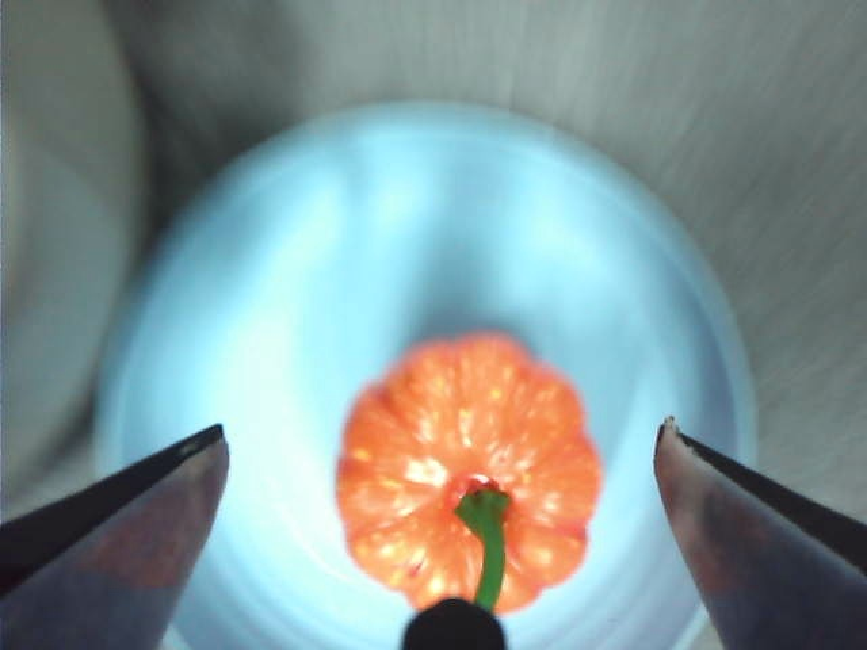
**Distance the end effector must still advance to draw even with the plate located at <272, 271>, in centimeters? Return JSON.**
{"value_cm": 9.1}

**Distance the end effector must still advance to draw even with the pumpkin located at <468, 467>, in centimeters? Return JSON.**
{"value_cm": 1.8}

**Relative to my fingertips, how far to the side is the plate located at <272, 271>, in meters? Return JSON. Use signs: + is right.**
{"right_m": -0.060}

